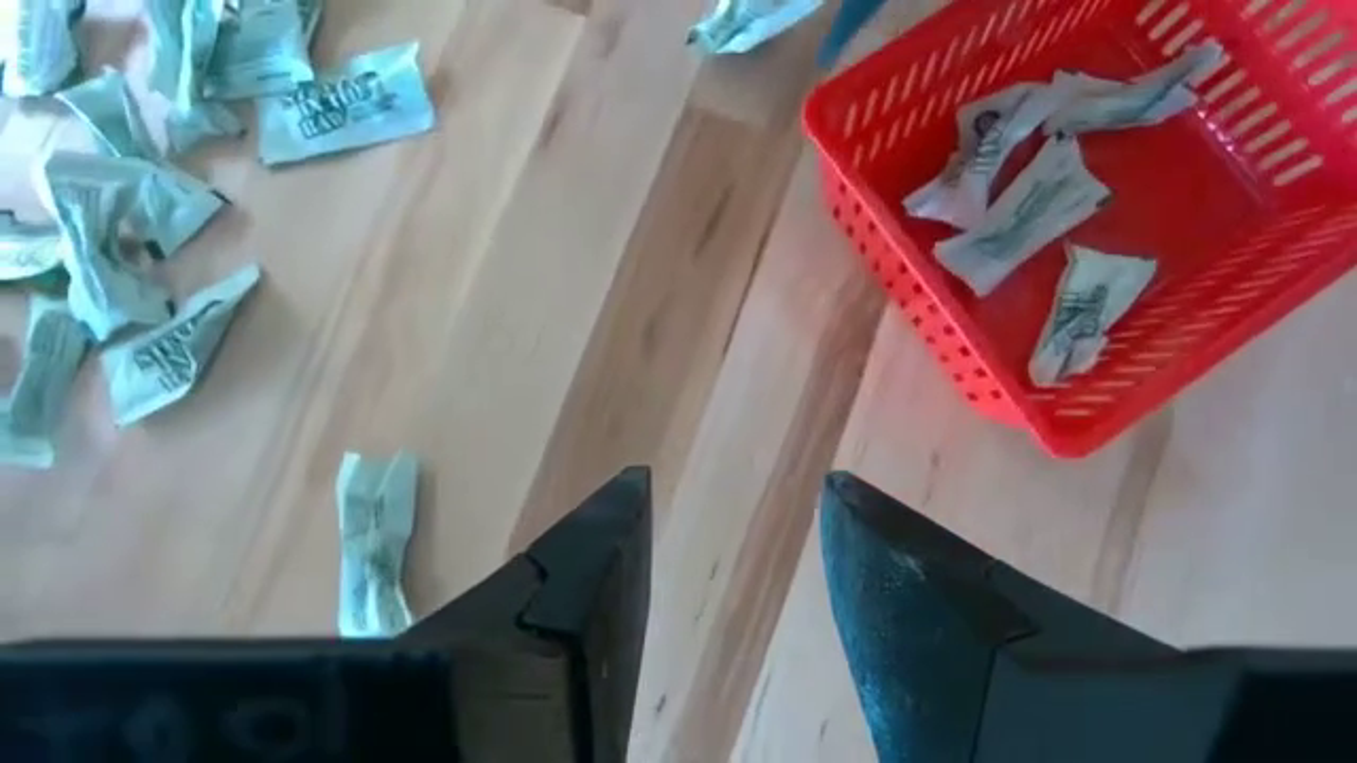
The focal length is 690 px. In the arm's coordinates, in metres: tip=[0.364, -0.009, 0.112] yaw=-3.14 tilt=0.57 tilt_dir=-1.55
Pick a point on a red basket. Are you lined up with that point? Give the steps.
Red basket: at (1232, 181)
Going straight down, the gripper lands at: (720, 525)
Gap right in the picture ~ 0.175 m
Gap up in the picture ~ 0.114 m
Picture right, in the arm's axes = (cos(yaw), sin(yaw)) = (cos(-3.14), sin(-3.14)) = (-1.000, -0.002)
Picture up, in the arm's axes = (-sin(yaw), cos(yaw)) = (0.002, -1.000)
Move = gap right * picture right + gap up * picture up = 0.175 * (-1.000, -0.002) + 0.114 * (0.002, -1.000) = (-0.175, -0.114) m
Goal = tip + move = (0.364, -0.009) + (-0.175, -0.114) = (0.189, -0.123) m
Length of the move = sqrt((-0.175)**2 + (-0.114)**2) = 0.209 m
Lined up (within 0.02 m)? 0.209 >= 0.02, so no
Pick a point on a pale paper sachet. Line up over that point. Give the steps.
Pale paper sachet: at (374, 484)
Going straight down, the gripper lands at: (720, 525)
Gap right in the picture ~ -0.109 m
Gap up in the picture ~ 0.012 m
Picture right, in the arm's axes = (cos(yaw), sin(yaw)) = (cos(-3.14), sin(-3.14)) = (-1.000, -0.002)
Picture up, in the arm's axes = (-sin(yaw), cos(yaw)) = (0.002, -1.000)
Move = gap right * picture right + gap up * picture up = -0.109 * (-1.000, -0.002) + 0.012 * (0.002, -1.000) = (0.109, -0.012) m
Goal = tip + move = (0.364, -0.009) + (0.109, -0.012) = (0.473, -0.021) m
Length of the move = sqrt(0.109**2 + (-0.012)**2) = 0.110 m
Lined up to begin with (within 0.02 m)? 0.110 >= 0.02, so no
